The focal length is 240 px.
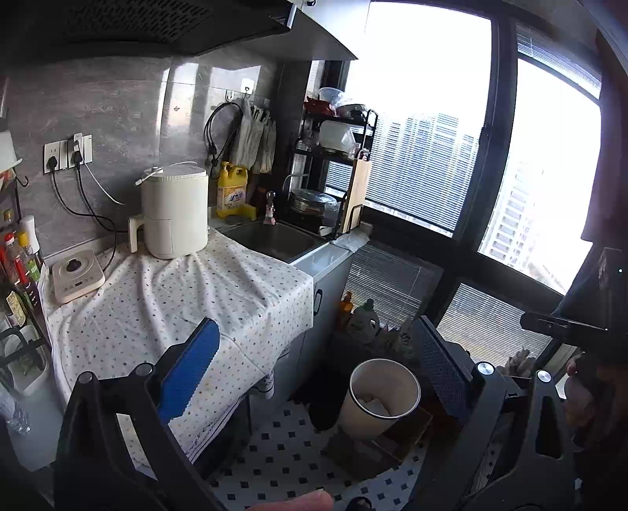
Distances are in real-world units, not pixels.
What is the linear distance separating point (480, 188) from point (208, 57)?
47.45 inches

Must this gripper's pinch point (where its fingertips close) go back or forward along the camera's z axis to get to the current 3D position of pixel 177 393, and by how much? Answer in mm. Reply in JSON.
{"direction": "back", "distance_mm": 62}

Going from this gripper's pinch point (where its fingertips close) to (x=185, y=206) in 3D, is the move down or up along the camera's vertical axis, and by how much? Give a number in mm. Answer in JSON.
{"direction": "up", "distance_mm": 162}

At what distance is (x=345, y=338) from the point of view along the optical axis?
4.113 ft

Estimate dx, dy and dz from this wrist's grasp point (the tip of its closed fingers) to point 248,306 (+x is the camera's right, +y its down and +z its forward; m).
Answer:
(-0.154, 0.093, 0.415)

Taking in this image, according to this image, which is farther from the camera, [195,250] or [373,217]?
[373,217]

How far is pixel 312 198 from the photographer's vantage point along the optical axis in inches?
40.98

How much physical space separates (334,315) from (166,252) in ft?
2.741

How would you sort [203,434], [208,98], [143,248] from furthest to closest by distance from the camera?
[208,98] → [143,248] → [203,434]

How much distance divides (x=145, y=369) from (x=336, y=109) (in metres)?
1.090

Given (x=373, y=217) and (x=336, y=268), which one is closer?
(x=336, y=268)

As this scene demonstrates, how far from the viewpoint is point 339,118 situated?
0.890 meters

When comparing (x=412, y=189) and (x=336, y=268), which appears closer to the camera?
(x=336, y=268)

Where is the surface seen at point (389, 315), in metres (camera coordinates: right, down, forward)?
(0.408, 0.340, 1.226)

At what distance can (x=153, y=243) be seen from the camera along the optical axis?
603 millimetres

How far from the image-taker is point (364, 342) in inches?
48.21

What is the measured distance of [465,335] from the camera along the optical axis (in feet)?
3.352

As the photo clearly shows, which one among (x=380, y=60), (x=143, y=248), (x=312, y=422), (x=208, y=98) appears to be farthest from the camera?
(x=312, y=422)

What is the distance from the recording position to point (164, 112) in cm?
61.3

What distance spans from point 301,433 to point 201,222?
1143 millimetres

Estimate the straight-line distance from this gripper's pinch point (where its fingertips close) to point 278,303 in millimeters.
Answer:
468

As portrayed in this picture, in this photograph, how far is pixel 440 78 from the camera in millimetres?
773

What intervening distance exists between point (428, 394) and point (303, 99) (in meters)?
1.655

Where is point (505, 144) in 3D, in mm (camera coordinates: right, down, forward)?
(784, -441, 679)

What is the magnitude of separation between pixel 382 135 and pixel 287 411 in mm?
1516

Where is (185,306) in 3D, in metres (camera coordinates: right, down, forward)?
(-0.298, 0.126, 0.498)

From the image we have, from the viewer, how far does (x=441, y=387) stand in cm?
7.9
